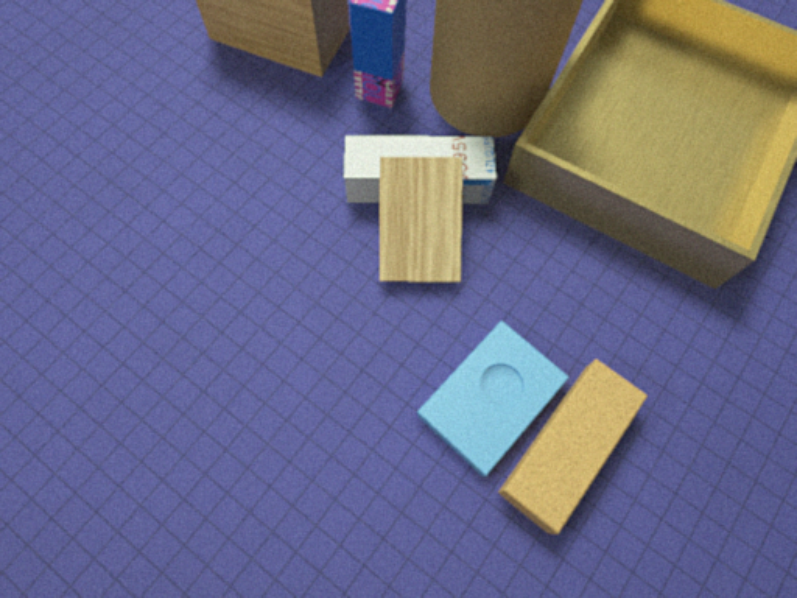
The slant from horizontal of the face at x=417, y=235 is 28°.
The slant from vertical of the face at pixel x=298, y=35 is 0°.
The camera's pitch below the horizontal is 68°.
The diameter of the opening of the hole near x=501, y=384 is 2.5 cm.
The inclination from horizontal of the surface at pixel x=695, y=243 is 90°.
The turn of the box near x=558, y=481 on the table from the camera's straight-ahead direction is 36°.
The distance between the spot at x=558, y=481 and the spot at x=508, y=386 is 5.8 cm.
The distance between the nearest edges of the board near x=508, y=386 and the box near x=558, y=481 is 0.5 cm.
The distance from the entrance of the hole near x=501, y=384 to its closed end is 0.3 cm.
